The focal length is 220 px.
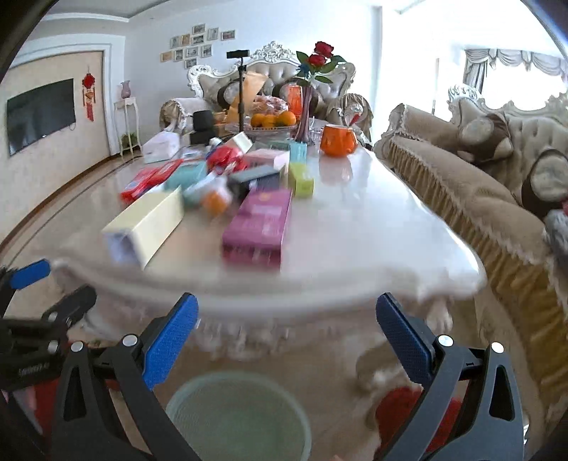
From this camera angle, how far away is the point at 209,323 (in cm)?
17.1

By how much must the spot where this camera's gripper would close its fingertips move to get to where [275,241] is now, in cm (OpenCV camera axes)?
(-1.2, -2.9, 6.4)

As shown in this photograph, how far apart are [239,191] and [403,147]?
1.163 m

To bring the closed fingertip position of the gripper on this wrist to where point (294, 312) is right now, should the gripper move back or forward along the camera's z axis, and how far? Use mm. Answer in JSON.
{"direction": "forward", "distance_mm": 56}

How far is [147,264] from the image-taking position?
0.200m

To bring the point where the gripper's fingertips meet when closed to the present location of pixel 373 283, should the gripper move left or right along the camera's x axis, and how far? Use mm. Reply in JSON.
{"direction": "right", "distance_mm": 85}

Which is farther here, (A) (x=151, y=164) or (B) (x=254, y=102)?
(B) (x=254, y=102)

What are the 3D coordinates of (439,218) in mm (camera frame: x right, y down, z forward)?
(258, -25, 304)

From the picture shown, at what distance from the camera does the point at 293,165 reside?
14.99 inches

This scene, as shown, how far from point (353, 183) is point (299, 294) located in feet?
0.931

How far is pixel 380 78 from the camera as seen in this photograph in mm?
2206

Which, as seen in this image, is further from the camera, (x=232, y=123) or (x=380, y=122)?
(x=380, y=122)

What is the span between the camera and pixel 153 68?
7.063 feet

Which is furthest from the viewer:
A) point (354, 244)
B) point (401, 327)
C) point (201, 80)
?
point (201, 80)

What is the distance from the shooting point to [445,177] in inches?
28.95

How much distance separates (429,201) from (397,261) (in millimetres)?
850

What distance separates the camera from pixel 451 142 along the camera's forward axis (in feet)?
3.735

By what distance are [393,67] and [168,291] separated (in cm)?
340.7

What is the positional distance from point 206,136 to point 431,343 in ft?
2.656

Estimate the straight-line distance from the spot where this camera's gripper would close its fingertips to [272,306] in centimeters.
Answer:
6.6

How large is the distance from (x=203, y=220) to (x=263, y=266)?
12.3 cm

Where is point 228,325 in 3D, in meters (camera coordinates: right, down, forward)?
(-0.051, 0.080, 0.172)

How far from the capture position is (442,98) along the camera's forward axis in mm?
2127

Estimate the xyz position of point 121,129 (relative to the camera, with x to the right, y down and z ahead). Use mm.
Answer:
(-2787, -1736, 2538)

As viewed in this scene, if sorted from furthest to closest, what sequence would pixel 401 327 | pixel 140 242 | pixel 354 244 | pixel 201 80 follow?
1. pixel 201 80
2. pixel 354 244
3. pixel 140 242
4. pixel 401 327

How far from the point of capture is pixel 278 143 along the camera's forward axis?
440 millimetres

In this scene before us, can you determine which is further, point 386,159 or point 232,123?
point 386,159
